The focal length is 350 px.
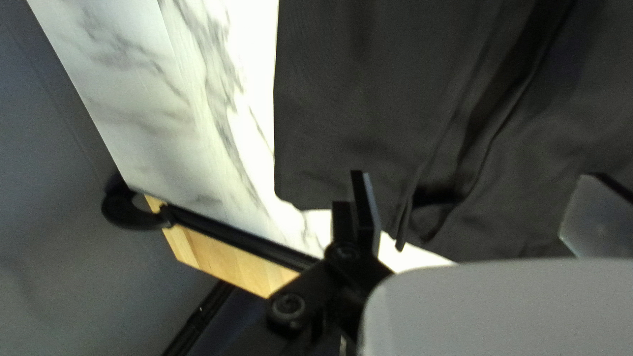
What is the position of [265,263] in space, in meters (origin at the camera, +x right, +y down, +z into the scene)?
(-0.067, 0.095, 0.456)

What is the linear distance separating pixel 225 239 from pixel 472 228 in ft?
0.911

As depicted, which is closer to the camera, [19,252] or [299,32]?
[299,32]

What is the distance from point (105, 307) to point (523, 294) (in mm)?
594

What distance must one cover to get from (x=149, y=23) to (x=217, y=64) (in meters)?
0.060

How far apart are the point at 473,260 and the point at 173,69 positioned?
275 millimetres

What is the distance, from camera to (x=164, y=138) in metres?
0.360

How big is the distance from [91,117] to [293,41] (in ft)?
1.066

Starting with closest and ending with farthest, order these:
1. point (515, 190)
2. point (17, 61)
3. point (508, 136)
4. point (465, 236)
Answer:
1. point (508, 136)
2. point (515, 190)
3. point (465, 236)
4. point (17, 61)

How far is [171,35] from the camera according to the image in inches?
10.55

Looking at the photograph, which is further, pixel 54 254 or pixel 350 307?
pixel 54 254

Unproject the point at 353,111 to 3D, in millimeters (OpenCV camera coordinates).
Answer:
(22, -48, 226)

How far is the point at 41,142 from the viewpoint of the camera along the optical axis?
1.265 feet

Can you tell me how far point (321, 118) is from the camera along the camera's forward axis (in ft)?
0.794

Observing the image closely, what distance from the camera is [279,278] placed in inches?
18.32

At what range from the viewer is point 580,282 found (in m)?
0.077

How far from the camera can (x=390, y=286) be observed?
78mm

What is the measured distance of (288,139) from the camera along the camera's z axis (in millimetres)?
265

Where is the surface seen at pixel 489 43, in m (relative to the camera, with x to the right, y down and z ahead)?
(0.081, -0.069, 0.172)

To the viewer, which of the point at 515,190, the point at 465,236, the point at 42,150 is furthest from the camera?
the point at 42,150

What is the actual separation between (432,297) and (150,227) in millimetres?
423

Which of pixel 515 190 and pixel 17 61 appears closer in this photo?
pixel 515 190

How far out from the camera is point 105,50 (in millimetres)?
312
